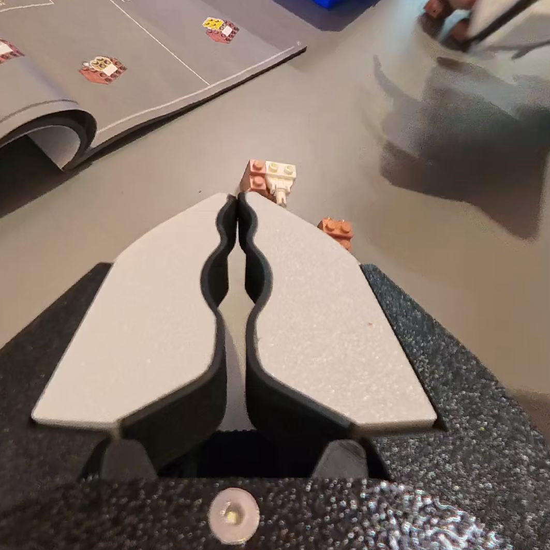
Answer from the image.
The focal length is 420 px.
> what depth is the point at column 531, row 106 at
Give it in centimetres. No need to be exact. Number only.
35
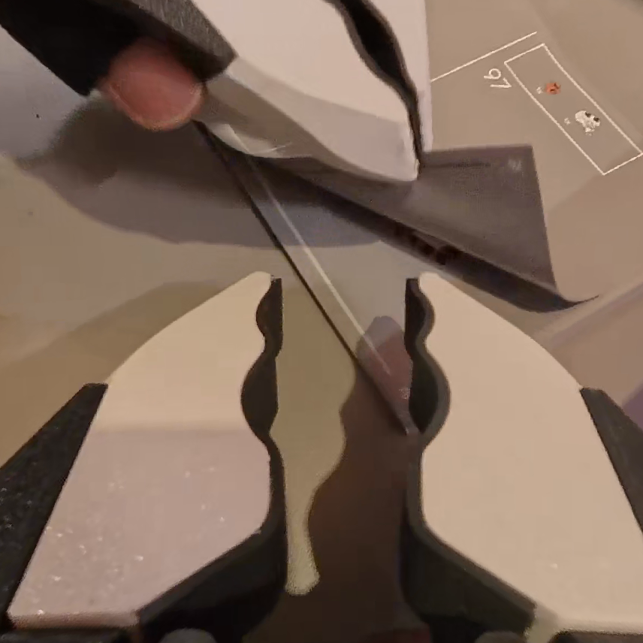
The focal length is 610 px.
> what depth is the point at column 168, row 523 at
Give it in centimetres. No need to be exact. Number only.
7
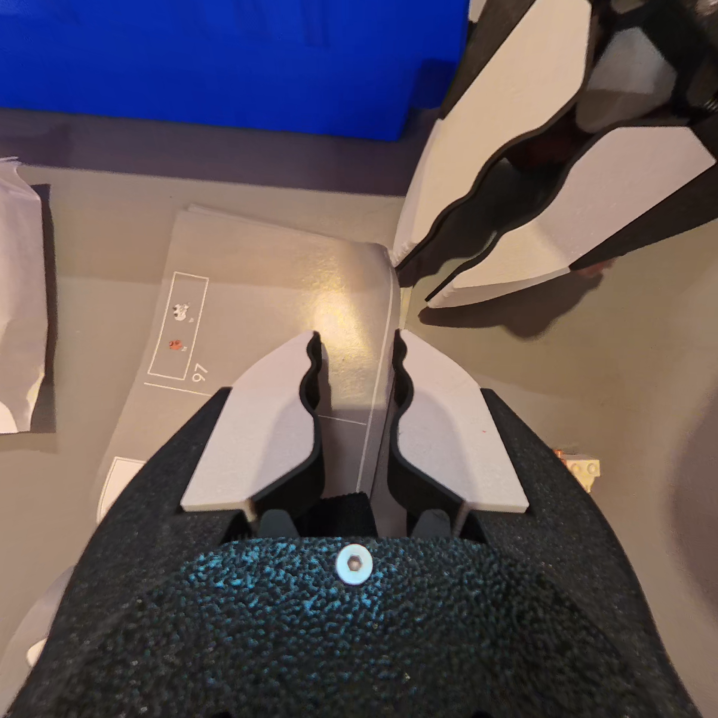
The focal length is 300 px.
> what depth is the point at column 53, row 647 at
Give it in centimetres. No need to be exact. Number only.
4
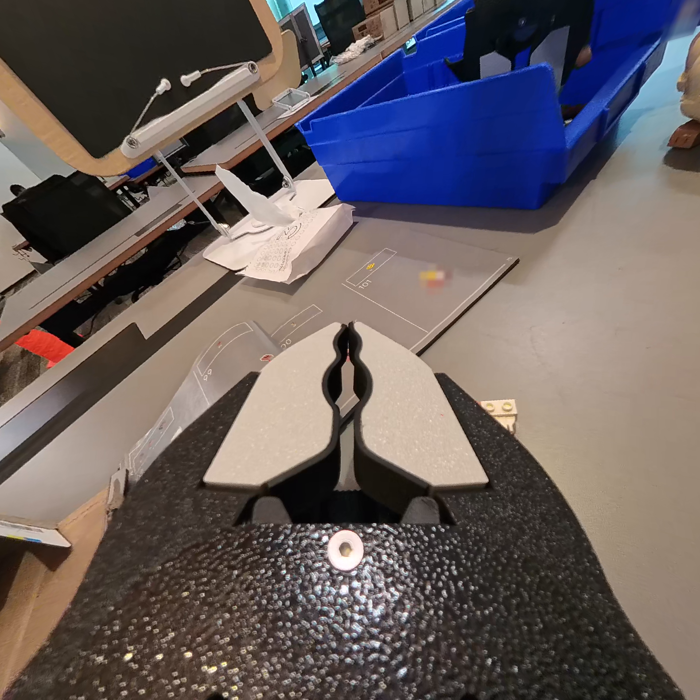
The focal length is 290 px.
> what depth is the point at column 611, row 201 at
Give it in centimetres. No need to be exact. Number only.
23
